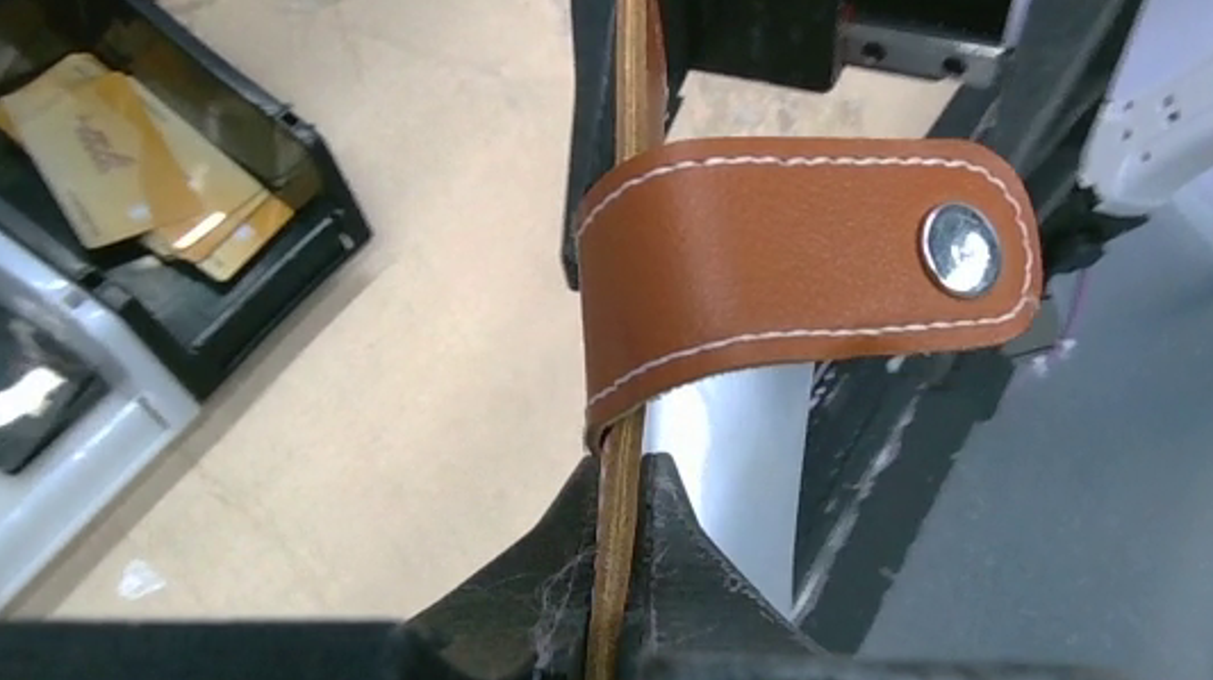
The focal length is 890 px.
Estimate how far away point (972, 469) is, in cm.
62.6
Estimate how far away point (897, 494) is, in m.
0.59
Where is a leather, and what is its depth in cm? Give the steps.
Location: (731, 251)
Opposite edges: (764, 138), (819, 359)
Apparent span = sqrt((819 - 764)^2 + (359 - 138)^2) = 228 px
Actual span ≈ 2.2 cm
Distance from the camera = focal length * actual span / apparent span = 890 * 2.2 / 228 = 8.6 cm
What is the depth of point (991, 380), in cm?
66.2
